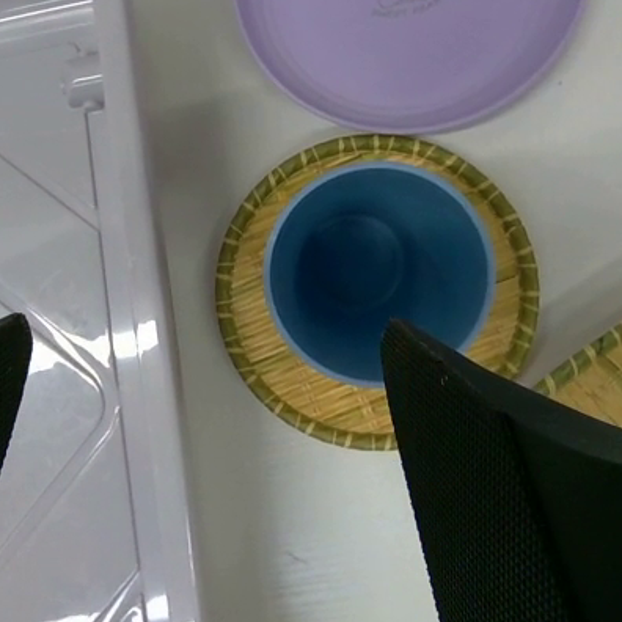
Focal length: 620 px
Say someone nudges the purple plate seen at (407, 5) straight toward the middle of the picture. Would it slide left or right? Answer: left
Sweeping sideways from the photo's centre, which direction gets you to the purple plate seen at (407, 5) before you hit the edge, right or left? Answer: right
